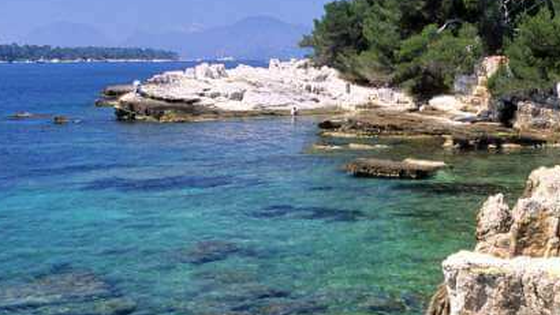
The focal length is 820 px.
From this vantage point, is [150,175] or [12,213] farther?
[150,175]

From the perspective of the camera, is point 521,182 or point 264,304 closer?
point 264,304

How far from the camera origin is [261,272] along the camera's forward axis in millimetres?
22447

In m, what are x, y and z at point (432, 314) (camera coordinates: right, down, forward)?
(3.31, 3.43, 17.51)

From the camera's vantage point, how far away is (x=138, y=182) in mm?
38544

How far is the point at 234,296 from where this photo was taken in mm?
20348

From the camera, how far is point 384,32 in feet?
226

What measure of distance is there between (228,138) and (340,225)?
27.9 m

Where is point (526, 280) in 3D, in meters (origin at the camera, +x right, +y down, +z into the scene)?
(2.84, 1.42, 9.14)

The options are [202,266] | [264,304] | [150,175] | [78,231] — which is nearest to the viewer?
[264,304]

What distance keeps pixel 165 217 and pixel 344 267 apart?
387 inches

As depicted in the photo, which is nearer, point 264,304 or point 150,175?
point 264,304

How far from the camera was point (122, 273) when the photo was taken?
23128 millimetres

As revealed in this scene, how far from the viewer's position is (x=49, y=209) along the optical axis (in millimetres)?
32904

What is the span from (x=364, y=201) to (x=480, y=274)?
2219cm

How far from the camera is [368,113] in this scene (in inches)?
2297

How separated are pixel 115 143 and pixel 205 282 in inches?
1308

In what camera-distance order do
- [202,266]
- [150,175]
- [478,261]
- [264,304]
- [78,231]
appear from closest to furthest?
[478,261] → [264,304] → [202,266] → [78,231] → [150,175]

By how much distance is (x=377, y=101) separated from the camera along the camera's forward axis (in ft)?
219

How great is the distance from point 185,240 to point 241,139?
89.8 ft

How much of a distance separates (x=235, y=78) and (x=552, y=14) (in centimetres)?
3452

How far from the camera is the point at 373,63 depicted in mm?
68513

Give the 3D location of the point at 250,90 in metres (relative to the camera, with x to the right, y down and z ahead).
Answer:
(-2.33, -5.72, 72.61)
